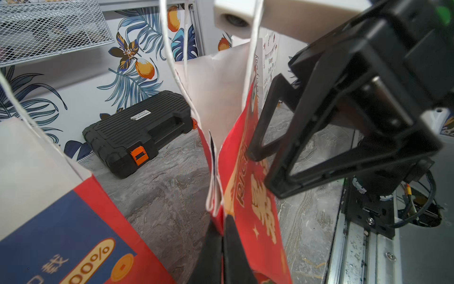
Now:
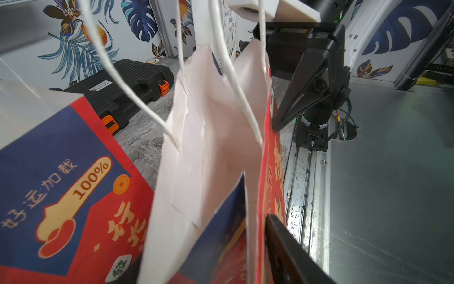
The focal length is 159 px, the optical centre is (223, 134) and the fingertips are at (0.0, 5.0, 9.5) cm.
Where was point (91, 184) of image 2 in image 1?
[83, 277]
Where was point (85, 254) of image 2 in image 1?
out of view
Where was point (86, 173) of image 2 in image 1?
[78, 265]
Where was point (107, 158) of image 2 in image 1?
[109, 240]
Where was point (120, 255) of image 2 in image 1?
out of view
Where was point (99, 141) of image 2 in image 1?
[103, 222]
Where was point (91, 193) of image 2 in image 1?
out of view
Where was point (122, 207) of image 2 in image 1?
out of view
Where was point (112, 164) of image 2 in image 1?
[115, 245]
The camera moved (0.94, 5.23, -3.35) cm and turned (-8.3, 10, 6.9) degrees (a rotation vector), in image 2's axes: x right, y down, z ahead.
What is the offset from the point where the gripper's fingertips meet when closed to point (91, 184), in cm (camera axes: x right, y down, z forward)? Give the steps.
In image 1: (83, 277)
Lens distortion: small
With the camera's turn undone = (83, 277) rotated by (8.3, -10, -6.9) degrees = (68, 276)
Disparity in y = 276 − 184 = 92 px
Pixels from centre = 276 − 134 = 142 px
Depth = (focal length × move down − pixels from centre × move ahead) ÷ disparity = (159 × 5.23 − 142 × (-3.35)) ÷ 92 = (831.57 − (-475.7)) ÷ 92 = 1307.27 ÷ 92 = 14.2 cm
Right of the camera ≈ -11.8 cm
Down from the camera ≈ 4.2 cm
From the fingertips = (right, down, depth) − fingertips = (-11.8, 4.2, 14.2) − (0.0, 5.0, 9.5) = (-11.8, -0.8, 4.7) cm
Is that point where the fingertips would close? no
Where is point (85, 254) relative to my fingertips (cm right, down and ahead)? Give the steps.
In image 1: out of view, so can't triangulate
Estimated depth ≈ 14.6 cm
Right of the camera ≈ -12.7 cm
Down from the camera ≈ 10.3 cm
From the fingertips = (right, down, depth) − fingertips = (-12.7, 10.3, 14.6) − (0.0, 5.0, 9.5) = (-12.7, 5.3, 5.1) cm
Is that point where the fingertips would close? no
